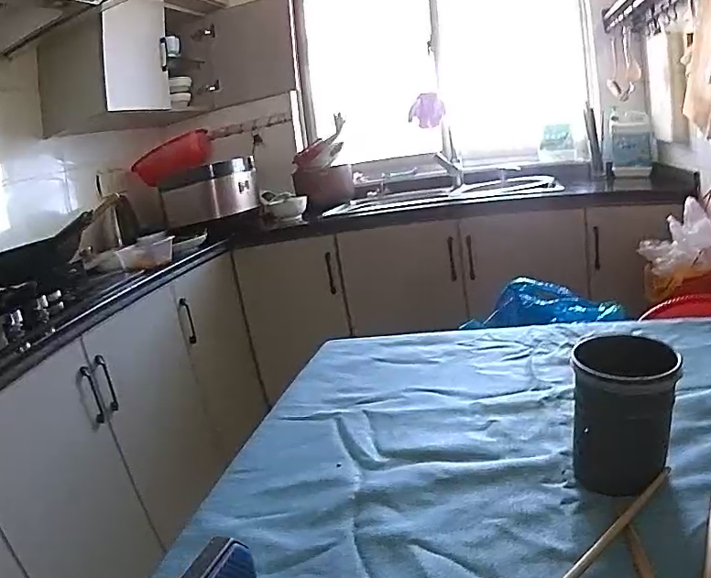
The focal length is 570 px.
**Question:** What distance is pixel (54,567) from the camera at? Give it in feet. No need to be exact. Leave out the unit.
**Answer:** 3

**Question:** What distance is pixel (705,266) from the camera at? Give it in feet. No need to be exact. Leave out the unit.
**Answer:** 4

**Question:** What distance is pixel (367,288) from the camera at? Give it in feet. No need to be exact. Leave out the unit.
**Answer:** 6

**Question:** What distance is pixel (694,520) from the camera at? Give it in feet. No need to be exact. Leave out the unit.
**Answer:** 1

**Question:** What distance is pixel (367,572) from the camera at? Give it in feet. No need to be exact. Leave out the unit.
**Answer:** 1

**Question:** What distance is pixel (416,38) from the camera at? Give it in feet. No need to be exact. Leave out the unit.
**Answer:** 7

**Question:** Give the depth of pixel (530,235) relative to the camera. Give it in feet. No need to be exact. Leave out the unit.
**Answer:** 5

